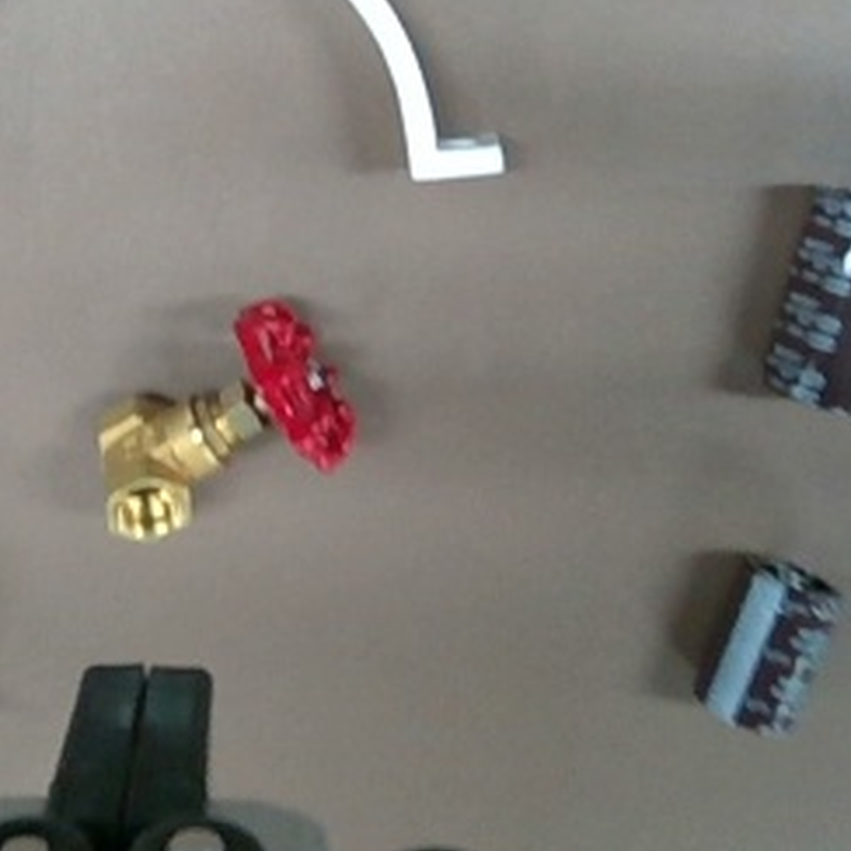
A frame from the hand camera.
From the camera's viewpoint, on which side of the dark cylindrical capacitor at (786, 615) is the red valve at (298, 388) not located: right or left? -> right
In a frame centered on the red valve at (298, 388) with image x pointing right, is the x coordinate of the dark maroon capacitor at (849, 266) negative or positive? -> positive
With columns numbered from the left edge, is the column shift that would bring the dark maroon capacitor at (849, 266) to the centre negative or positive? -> negative
